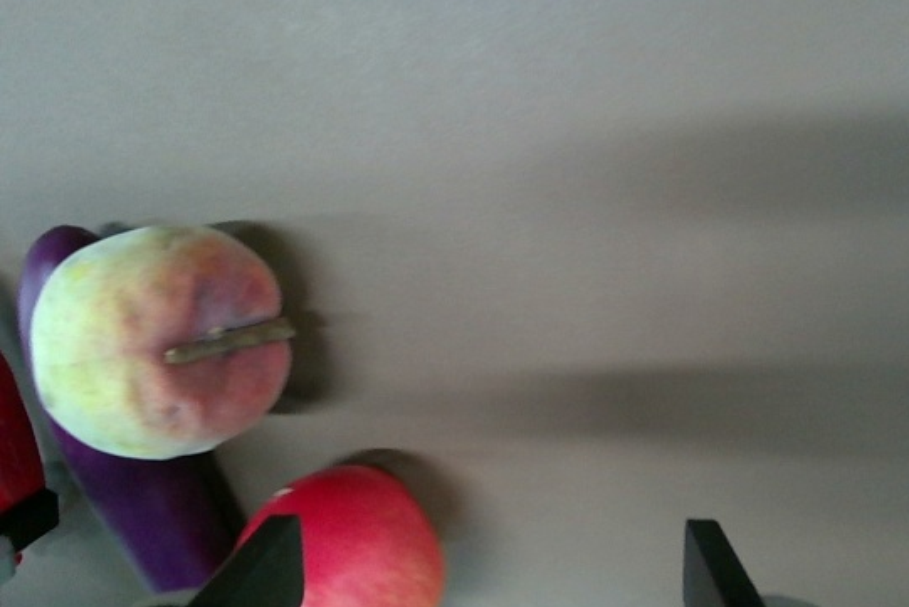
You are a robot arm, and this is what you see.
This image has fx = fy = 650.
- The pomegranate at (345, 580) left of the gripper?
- yes
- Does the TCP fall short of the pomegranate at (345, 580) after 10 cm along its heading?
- no
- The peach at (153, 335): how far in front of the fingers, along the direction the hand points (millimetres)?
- approx. 40 mm
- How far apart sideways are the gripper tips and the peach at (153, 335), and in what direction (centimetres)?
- left 10.7 cm
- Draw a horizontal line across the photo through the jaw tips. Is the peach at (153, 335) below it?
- no
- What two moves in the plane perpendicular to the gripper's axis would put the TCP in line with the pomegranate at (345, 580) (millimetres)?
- left 55 mm / down 42 mm
